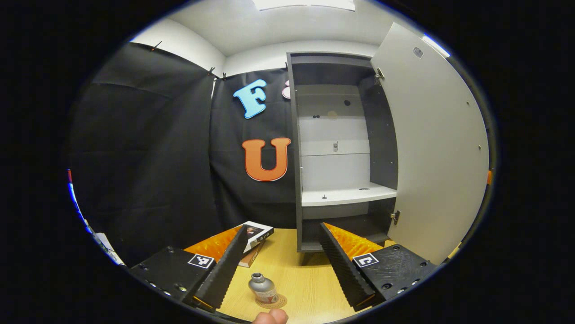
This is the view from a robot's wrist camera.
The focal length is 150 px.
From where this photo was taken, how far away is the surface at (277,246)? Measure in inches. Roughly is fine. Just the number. 23
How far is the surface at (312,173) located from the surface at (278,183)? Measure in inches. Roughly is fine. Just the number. 10
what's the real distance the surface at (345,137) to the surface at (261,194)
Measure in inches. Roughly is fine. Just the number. 24
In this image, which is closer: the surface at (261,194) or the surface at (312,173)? surface at (312,173)
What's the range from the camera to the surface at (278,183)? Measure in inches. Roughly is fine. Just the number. 33
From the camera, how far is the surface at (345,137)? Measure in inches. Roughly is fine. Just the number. 25
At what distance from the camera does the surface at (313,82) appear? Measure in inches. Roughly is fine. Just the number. 25
